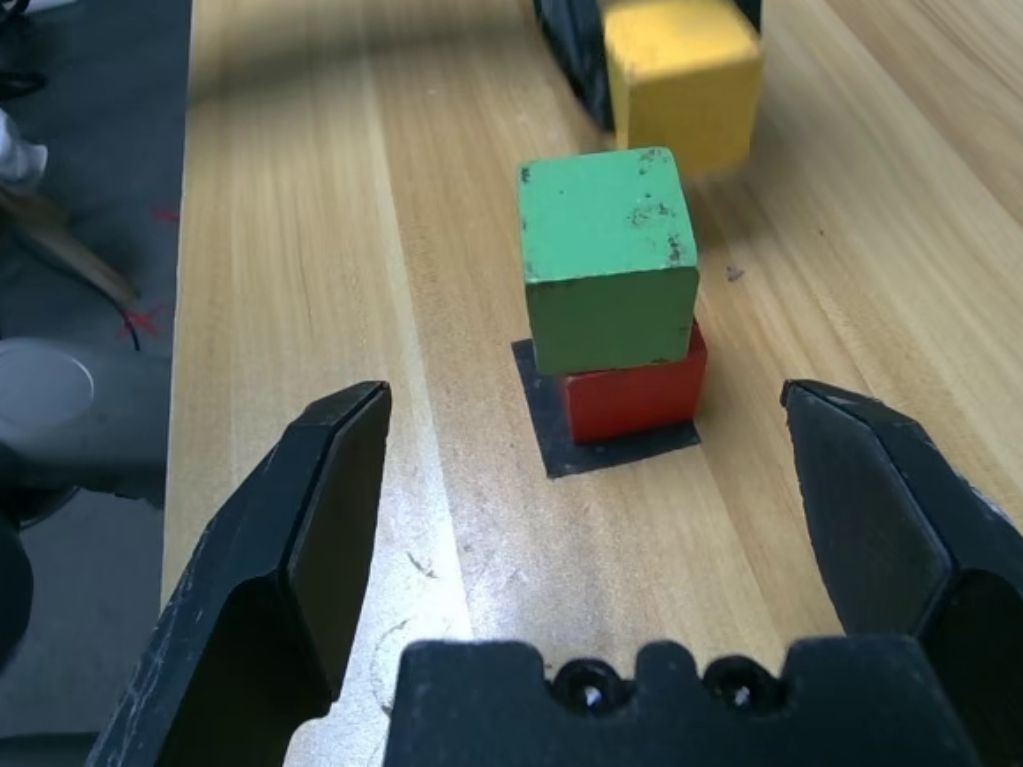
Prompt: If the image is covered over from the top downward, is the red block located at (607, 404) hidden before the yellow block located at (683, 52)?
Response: no

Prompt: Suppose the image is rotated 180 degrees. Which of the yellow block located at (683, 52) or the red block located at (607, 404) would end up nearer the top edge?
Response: the red block

